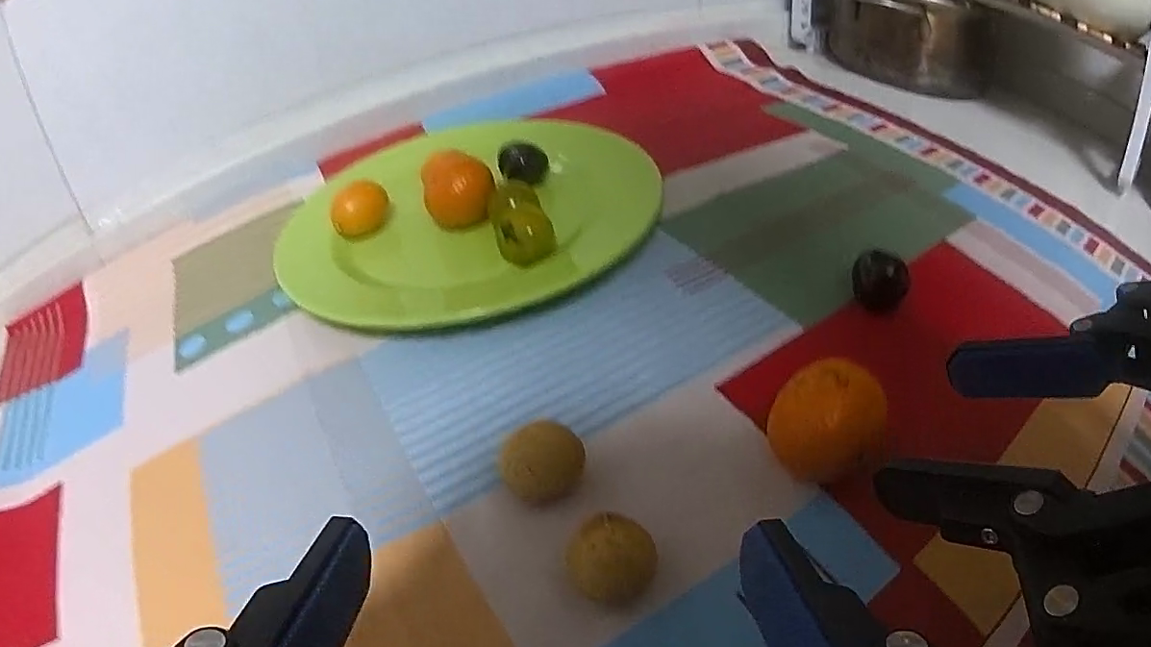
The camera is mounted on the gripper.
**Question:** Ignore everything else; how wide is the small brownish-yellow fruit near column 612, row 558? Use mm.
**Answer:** 25

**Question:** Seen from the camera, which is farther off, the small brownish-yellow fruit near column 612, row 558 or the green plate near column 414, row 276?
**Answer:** green plate

